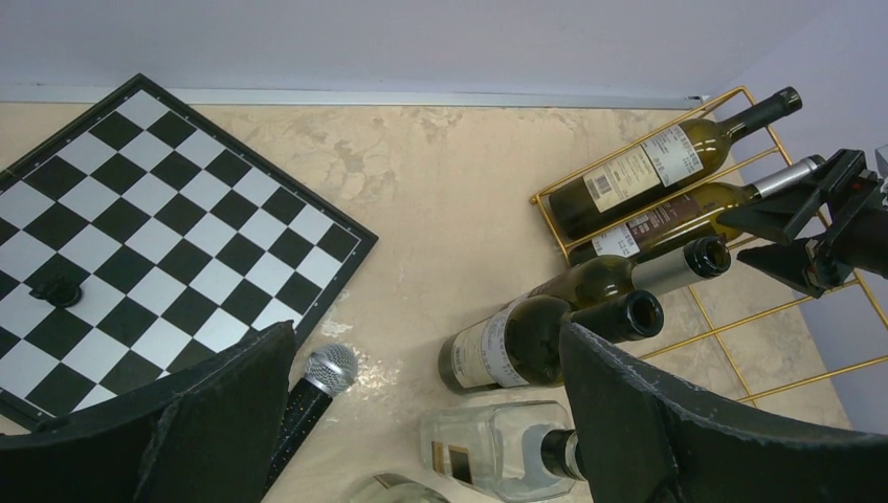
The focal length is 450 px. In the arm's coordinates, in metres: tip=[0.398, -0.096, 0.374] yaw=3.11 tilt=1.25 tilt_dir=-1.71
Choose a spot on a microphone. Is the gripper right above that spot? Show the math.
Microphone: pixel (331, 369)
Where the gripper would land: (332, 403)
Error right in the image ≈ -0.006 m
Error up in the image ≈ 0.029 m
Image right, in the arm's axes = (cos(yaw), sin(yaw)) = (cos(3.11), sin(3.11)) = (-1.000, 0.032)
Image up, in the arm's axes = (-sin(yaw), cos(yaw)) = (-0.032, -1.000)
Move = error right × image right + error up × image up = -0.006 × (-1.000, 0.032) + 0.029 × (-0.032, -1.000) = (0.005, -0.029) m
Goal = tip + move = (0.398, -0.096) + (0.005, -0.029) = (0.403, -0.125) m
Distance to move = √(0.005² + (-0.029)²) = 0.029 m
Lined up (within 0.02 m)? 0.029 ≥ 0.02, so no
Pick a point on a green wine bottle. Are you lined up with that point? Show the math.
Green wine bottle: pixel (501, 355)
Where the gripper would land: (332, 403)
Error right in the image ≈ 0.118 m
Error up in the image ≈ 0.031 m
Image right, in the arm's axes = (cos(yaw), sin(yaw)) = (cos(3.11), sin(3.11)) = (-1.000, 0.032)
Image up, in the arm's axes = (-sin(yaw), cos(yaw)) = (-0.032, -1.000)
Move = error right × image right + error up × image up = 0.118 × (-1.000, 0.032) + 0.031 × (-0.032, -1.000) = (-0.119, -0.027) m
Goal = tip + move = (0.398, -0.096) + (-0.119, -0.027) = (0.279, -0.123) m
Distance to move = √((-0.119)² + (-0.027)²) = 0.122 m
Lined up (within 0.02 m)? 0.122 ≥ 0.02, so no
